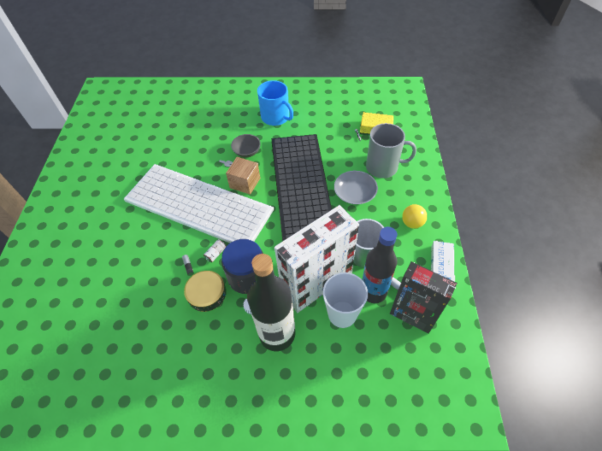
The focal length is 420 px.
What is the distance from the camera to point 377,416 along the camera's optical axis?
0.786 meters

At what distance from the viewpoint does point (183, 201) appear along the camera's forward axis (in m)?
1.068

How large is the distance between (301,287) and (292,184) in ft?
1.158

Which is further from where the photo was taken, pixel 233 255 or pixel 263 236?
pixel 263 236

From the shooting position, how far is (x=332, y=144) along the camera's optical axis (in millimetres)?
1190

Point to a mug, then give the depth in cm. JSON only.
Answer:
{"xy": [274, 108], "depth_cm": 118.7}

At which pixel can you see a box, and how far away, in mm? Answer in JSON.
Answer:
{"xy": [317, 255], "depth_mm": 771}

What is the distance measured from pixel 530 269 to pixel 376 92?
1275 millimetres

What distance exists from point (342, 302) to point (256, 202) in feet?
1.102

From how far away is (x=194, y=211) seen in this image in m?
1.049

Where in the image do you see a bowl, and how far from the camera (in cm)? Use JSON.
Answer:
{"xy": [356, 187], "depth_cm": 109.4}

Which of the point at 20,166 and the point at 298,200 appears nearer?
the point at 298,200

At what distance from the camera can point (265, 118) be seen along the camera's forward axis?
122.8 cm

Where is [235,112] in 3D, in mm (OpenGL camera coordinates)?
(-197, 341, -1277)

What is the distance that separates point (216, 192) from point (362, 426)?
0.638 meters

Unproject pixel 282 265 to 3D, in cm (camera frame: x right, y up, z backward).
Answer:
(-3.4, -7.4, -79.1)

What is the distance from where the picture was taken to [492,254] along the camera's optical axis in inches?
80.87

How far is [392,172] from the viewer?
1108mm

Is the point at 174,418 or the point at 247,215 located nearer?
the point at 174,418

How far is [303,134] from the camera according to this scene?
3.989 feet
